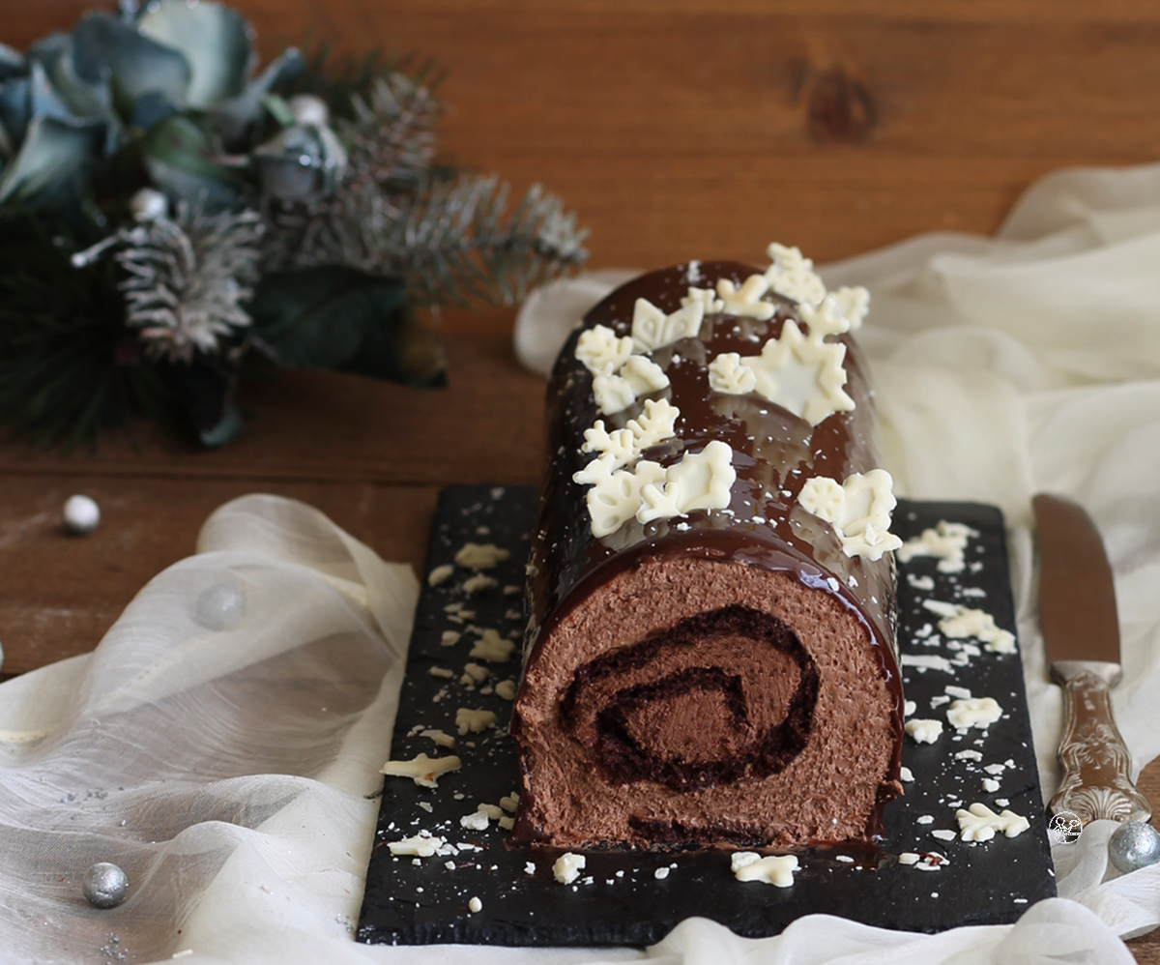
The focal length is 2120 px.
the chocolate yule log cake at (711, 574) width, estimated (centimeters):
8.9
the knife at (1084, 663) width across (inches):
0.7
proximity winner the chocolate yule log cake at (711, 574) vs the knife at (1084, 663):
chocolate yule log cake
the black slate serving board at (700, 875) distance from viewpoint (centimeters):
51.1
